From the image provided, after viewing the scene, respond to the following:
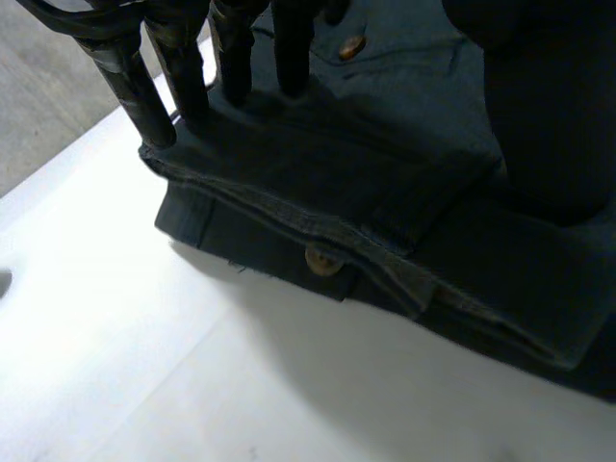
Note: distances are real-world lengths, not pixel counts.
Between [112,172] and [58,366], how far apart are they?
0.742ft

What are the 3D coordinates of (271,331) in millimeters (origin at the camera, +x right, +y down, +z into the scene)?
(-17, 44, 169)

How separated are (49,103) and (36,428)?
1.717ft

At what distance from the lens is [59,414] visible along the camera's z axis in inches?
7.15

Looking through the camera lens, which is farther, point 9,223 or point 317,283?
point 9,223

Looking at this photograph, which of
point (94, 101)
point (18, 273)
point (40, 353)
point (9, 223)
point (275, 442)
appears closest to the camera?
point (275, 442)

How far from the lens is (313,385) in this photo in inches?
5.84

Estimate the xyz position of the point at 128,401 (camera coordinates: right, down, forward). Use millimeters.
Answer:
(-81, 75, 168)

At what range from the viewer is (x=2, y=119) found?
0.52 metres

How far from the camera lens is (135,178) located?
338 millimetres

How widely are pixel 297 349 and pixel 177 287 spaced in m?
0.09

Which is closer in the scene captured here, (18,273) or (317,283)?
(317,283)

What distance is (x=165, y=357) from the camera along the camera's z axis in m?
0.18

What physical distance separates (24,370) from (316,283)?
0.18 m

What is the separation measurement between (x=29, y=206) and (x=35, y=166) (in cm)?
16.3

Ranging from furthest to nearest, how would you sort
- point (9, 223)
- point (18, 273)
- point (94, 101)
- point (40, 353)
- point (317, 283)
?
1. point (94, 101)
2. point (9, 223)
3. point (18, 273)
4. point (40, 353)
5. point (317, 283)

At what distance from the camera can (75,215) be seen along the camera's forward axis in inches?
13.55

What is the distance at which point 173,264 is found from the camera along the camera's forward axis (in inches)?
8.80

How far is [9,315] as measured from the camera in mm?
270

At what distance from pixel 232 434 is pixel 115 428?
58 mm

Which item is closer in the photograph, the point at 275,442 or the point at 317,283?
the point at 275,442

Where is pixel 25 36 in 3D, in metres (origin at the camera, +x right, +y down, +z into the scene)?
(-0.383, -0.268, 0.507)

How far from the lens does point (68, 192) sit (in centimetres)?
39.8
